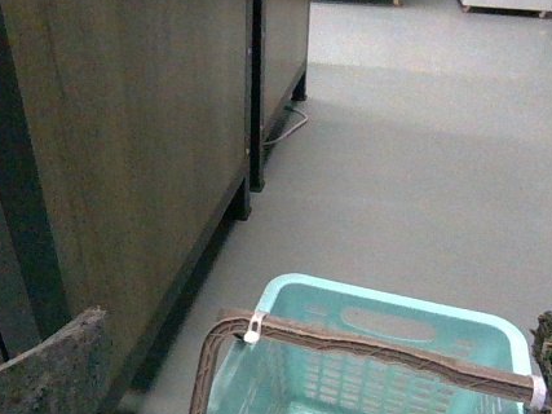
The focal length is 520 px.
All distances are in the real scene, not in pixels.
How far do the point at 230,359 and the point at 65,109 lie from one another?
0.259 meters

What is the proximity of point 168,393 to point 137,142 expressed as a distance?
0.363 meters

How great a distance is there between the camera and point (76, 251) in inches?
16.41

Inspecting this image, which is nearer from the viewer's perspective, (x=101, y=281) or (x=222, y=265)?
(x=101, y=281)

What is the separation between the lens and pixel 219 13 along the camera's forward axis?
0.742 m

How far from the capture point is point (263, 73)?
102.4cm

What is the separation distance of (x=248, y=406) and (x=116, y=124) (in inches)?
11.98

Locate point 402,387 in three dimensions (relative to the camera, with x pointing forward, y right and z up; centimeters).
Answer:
(60.5, 14.9, -21.3)

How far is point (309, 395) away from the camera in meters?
0.663

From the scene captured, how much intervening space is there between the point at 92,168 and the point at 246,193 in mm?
629

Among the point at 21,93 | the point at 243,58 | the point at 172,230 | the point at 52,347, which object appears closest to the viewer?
the point at 52,347

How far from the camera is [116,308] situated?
0.506m

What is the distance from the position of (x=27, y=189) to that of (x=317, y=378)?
17.04 inches

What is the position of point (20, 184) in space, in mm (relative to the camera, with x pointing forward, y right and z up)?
(331, -166, 15)

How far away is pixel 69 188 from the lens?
0.395m

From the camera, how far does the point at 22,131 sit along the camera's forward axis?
325 millimetres

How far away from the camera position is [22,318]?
0.372 meters

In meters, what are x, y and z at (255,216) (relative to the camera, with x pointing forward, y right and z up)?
(1.082, -0.044, -0.021)

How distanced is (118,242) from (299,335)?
0.209 m

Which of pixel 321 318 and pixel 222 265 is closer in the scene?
pixel 321 318

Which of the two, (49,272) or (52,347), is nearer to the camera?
(52,347)

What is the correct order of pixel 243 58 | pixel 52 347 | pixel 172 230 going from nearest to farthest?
pixel 52 347 < pixel 172 230 < pixel 243 58

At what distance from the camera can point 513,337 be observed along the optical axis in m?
0.534
